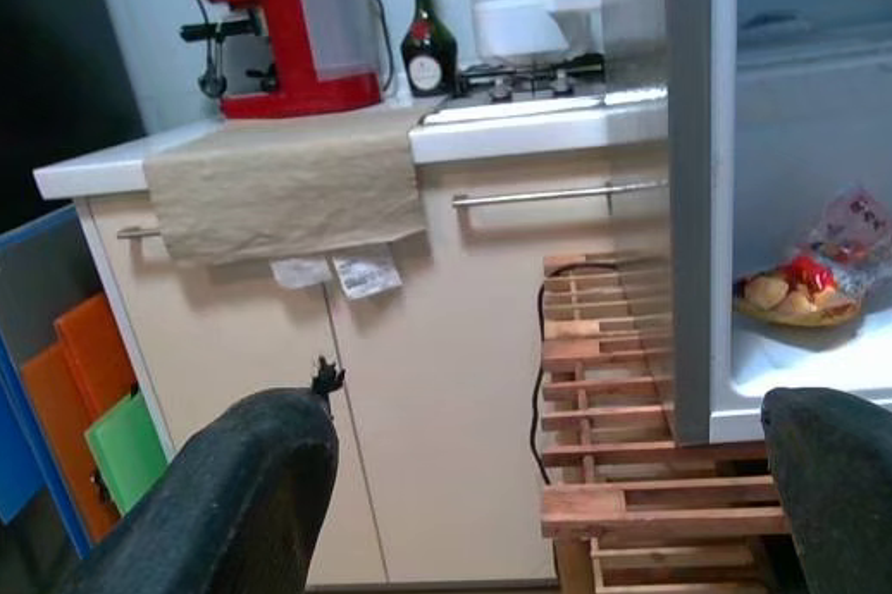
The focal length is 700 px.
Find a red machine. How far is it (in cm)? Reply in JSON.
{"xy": [283, 23], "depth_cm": 105.4}
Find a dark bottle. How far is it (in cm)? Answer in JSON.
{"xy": [427, 47], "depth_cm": 115.4}
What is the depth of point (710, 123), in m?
0.375
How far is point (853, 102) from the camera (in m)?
0.475
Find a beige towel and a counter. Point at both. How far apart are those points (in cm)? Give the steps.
Beige towel: pixel (283, 185), depth ≈ 81.1 cm
Counter: pixel (486, 140), depth ≈ 79.0 cm
Difference in the image plane ≈ 24.2 cm
Depth difference = 81.1 - 79.0 = 2.1 cm
Total distance = √(difference in the image plane² + depth difference²) = √(24.2² + 2.1²) = 24.3 cm
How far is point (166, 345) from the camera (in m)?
0.932
